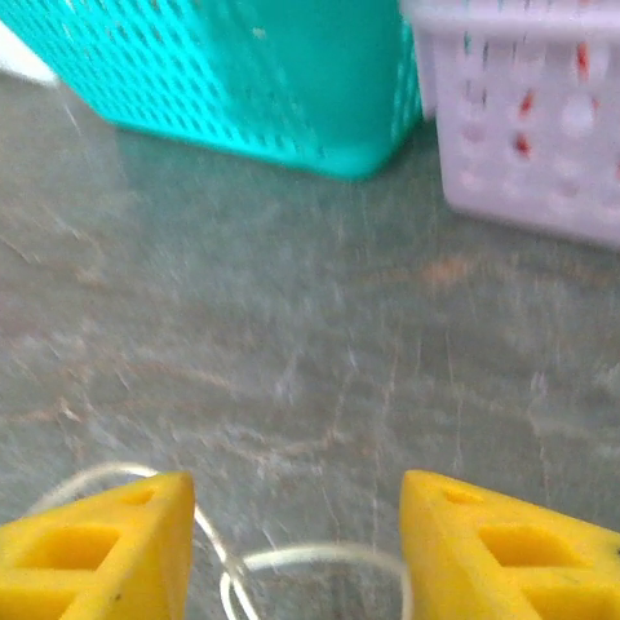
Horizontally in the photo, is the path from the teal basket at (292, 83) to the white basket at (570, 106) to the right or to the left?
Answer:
Right
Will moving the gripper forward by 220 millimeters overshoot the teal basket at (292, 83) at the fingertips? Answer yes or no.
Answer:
Yes
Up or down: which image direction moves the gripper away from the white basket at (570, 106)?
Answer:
Down
